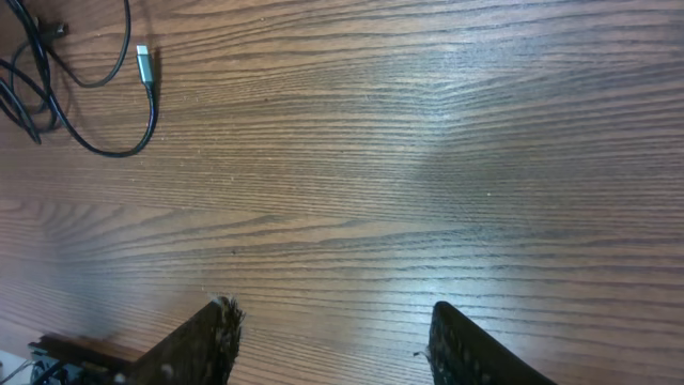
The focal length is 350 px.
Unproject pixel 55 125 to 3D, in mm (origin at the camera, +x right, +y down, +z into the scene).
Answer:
(-298, -68, 360)

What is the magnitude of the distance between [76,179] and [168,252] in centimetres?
13.7

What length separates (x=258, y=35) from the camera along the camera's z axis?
0.246 meters

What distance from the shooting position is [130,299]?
39.3 cm

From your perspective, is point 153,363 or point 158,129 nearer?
point 153,363

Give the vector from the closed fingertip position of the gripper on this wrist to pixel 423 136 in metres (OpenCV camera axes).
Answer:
(0.054, -0.070, 0.127)

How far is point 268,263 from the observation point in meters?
0.299

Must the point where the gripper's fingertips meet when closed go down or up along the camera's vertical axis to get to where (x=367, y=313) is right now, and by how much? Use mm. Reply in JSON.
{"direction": "down", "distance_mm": 63}

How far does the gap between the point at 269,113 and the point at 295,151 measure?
0.034m

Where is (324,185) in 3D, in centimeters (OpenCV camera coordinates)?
(-1.1, -0.4, 25.8)

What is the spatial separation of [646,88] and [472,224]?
112 millimetres

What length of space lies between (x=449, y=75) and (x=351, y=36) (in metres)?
0.067

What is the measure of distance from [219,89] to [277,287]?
0.171 meters

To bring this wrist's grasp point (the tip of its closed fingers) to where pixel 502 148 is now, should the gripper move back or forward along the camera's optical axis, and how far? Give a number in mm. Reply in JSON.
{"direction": "forward", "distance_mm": 111}

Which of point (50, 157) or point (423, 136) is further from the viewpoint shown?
point (50, 157)

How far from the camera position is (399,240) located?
247 mm

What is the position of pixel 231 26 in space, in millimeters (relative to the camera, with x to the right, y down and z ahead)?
(-79, -120, 252)

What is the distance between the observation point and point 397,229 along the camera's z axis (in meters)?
0.246

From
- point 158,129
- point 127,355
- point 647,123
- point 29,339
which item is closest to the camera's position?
point 647,123

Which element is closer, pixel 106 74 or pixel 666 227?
pixel 666 227

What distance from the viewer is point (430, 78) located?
0.692 feet

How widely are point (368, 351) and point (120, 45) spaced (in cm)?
33.5

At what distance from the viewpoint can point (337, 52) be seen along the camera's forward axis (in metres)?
0.228

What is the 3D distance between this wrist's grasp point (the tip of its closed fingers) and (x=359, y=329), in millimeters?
203

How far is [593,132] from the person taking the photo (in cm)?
18.7

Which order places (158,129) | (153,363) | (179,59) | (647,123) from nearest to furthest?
(153,363) < (647,123) < (179,59) < (158,129)

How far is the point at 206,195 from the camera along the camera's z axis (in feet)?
1.001
